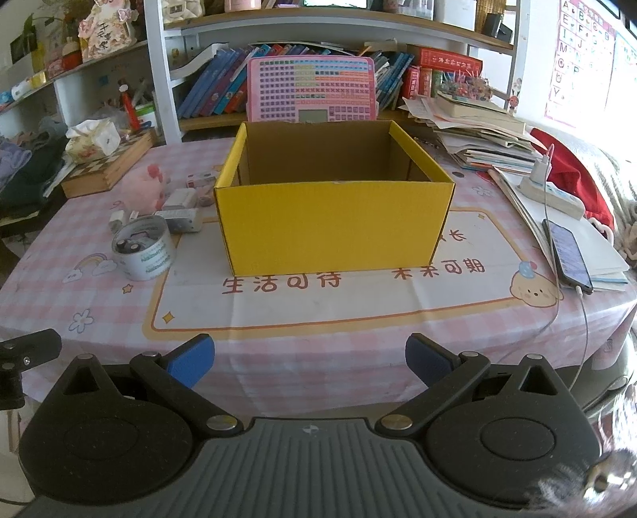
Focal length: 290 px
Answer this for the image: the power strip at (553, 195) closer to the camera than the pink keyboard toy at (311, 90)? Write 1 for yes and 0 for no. 1
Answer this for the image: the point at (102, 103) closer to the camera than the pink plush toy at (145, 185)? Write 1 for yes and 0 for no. 0
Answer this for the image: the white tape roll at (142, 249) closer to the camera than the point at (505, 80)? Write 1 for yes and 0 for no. 1
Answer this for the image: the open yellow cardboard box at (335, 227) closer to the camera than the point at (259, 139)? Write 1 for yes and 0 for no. 1
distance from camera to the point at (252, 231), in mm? The depth is 295 mm.
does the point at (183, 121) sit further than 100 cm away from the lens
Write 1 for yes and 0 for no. 0
